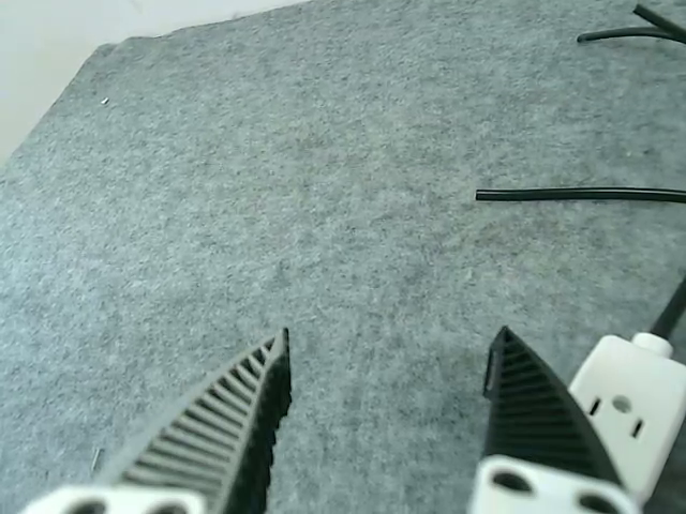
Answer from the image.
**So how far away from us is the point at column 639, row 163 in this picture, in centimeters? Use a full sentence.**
The z-distance from the camera to the point at column 639, row 163 is 21.5 centimeters.

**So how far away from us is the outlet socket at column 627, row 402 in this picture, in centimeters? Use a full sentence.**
The z-distance from the camera to the outlet socket at column 627, row 402 is 14.7 centimeters.

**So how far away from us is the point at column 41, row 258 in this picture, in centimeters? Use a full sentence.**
The z-distance from the camera to the point at column 41, row 258 is 31.7 centimeters.

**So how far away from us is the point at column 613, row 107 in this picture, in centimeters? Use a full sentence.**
The z-distance from the camera to the point at column 613, row 107 is 23.7 centimeters.

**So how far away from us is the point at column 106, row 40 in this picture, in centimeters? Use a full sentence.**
The z-distance from the camera to the point at column 106, row 40 is 50.4 centimeters.

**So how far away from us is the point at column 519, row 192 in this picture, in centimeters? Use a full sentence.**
The z-distance from the camera to the point at column 519, row 192 is 22.6 centimeters.

